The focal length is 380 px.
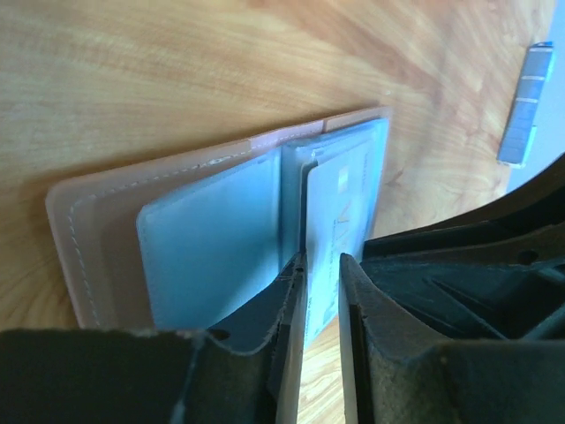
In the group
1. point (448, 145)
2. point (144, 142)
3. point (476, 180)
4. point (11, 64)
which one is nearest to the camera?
point (11, 64)

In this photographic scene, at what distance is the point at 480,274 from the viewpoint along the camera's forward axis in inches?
6.49

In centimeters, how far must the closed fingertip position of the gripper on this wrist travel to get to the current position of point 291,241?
1.4

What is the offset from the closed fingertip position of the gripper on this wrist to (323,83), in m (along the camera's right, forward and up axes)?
(0.002, 0.009, 0.072)

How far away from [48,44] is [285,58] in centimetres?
7.5

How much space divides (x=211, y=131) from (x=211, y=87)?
13mm

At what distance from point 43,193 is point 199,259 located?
0.043 meters

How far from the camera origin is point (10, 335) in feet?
0.118

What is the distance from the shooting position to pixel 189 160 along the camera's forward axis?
0.377 ft

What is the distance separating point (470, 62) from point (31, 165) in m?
0.319

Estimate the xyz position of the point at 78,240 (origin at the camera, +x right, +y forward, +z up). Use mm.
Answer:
(-48, 95, -7)

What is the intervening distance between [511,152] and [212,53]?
0.496 meters

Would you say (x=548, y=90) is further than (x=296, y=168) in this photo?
Yes

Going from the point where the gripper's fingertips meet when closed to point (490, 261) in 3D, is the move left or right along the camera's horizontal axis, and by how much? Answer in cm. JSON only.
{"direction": "right", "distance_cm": 7.5}

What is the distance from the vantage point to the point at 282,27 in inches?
5.21

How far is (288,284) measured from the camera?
10.8cm

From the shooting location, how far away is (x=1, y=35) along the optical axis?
0.257 feet

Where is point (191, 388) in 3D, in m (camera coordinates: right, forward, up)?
(-0.007, 0.032, -0.014)

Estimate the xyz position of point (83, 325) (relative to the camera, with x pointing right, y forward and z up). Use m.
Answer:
(-0.049, 0.100, -0.028)

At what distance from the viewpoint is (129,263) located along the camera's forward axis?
0.342 feet

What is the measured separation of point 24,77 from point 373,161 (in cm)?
14.1

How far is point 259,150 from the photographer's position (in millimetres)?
134

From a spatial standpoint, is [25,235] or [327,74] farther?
[327,74]

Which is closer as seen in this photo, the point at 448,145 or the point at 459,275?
the point at 459,275

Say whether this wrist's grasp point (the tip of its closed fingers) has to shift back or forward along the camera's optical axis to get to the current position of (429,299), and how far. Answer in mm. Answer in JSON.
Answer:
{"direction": "forward", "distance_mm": 33}

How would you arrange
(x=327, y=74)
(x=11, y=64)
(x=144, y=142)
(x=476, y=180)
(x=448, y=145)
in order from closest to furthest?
1. (x=11, y=64)
2. (x=144, y=142)
3. (x=327, y=74)
4. (x=448, y=145)
5. (x=476, y=180)

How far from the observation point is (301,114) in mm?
152
